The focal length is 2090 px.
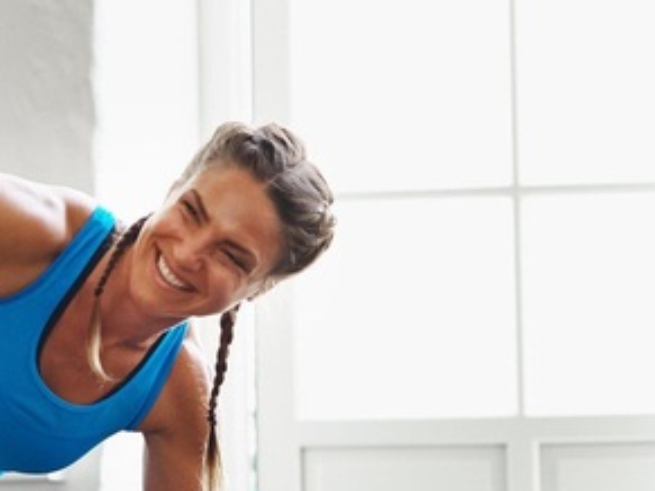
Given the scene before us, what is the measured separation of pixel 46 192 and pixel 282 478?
2408 millimetres

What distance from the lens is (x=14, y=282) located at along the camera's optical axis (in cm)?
239

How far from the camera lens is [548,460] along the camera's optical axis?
15.2 feet

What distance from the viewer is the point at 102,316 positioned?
94.1 inches

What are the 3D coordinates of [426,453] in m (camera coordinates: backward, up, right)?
(-4.68, -0.47, 0.22)

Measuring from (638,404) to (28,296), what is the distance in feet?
8.23

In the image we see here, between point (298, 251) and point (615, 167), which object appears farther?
point (615, 167)

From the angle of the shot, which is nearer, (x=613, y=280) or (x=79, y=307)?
(x=79, y=307)

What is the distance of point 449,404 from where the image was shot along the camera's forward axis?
473 cm

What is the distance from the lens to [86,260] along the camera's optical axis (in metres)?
2.41

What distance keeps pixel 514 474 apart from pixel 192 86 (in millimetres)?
1141

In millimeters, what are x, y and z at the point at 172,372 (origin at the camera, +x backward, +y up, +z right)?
(-2508, -153, -187)

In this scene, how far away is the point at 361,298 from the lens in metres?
4.81

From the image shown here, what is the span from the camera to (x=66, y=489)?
4.24m

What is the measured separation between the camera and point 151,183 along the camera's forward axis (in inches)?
179

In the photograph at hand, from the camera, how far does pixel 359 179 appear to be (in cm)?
486

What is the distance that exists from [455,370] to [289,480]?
1.48 ft

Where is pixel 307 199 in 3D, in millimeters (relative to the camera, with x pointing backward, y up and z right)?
(-2365, 52, -23)

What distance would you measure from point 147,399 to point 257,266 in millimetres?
256

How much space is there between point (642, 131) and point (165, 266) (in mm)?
2593

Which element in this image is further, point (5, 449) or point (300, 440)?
point (300, 440)
